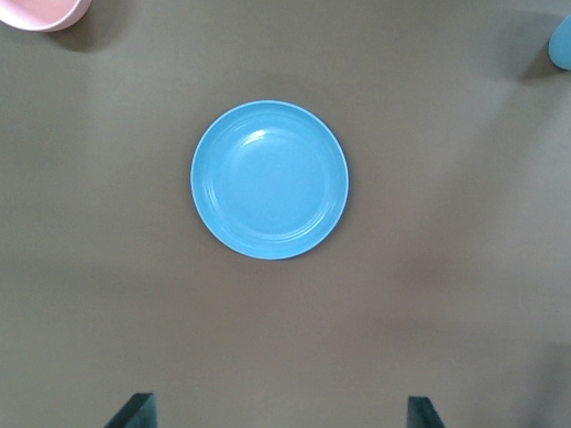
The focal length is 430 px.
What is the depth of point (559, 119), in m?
0.529
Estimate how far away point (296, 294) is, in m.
0.592
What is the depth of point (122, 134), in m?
0.548
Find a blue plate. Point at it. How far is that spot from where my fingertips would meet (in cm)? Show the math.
Where the fingertips would meet: at (286, 406), depth ≈ 16.4 cm
Blue plate: at (268, 166), depth ≈ 54.8 cm
Forward = object depth − fingertip depth = 54.8 − 16.4 = 38.4 cm
Right of the fingertips ≈ -4.7 cm
Down from the fingertips ≈ -16.9 cm
Total distance = √(forward² + right² + down²) = √(38.4² + (-4.7)² + (-16.9)²) = 42.2 cm
